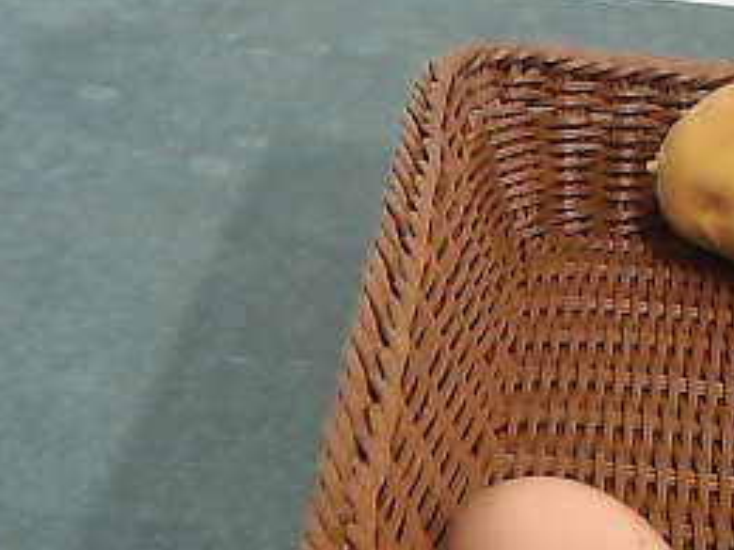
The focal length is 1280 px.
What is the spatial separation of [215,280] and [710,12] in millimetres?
401

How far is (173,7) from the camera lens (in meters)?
0.650

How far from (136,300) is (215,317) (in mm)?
26

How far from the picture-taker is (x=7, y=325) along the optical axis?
0.386 meters

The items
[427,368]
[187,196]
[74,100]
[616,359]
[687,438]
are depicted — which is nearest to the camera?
[427,368]

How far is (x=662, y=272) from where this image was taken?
1.365 ft

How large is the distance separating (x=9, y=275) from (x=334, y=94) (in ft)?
0.644

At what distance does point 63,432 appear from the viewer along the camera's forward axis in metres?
0.343

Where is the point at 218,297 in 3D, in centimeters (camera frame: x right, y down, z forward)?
(-4.6, 0.7, 40.7)

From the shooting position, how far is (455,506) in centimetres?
28.6

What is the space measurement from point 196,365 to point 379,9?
0.344 metres

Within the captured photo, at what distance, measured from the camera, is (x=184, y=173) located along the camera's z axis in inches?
19.11

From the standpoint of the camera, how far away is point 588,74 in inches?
17.08

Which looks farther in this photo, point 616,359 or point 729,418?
point 616,359

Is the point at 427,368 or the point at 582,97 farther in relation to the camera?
the point at 582,97

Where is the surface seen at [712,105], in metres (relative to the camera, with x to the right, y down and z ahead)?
(0.105, -0.051, 0.389)

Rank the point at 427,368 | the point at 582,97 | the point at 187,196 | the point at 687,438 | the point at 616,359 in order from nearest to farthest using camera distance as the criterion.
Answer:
the point at 427,368 → the point at 687,438 → the point at 616,359 → the point at 582,97 → the point at 187,196

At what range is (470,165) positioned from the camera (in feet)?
1.303

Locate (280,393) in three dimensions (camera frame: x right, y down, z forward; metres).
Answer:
(-0.024, 0.034, 0.363)

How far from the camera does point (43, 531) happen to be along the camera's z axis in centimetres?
30.8

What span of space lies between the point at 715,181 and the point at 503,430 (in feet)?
0.352

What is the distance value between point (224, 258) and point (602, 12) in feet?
1.124

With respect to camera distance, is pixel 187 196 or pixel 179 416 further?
pixel 187 196
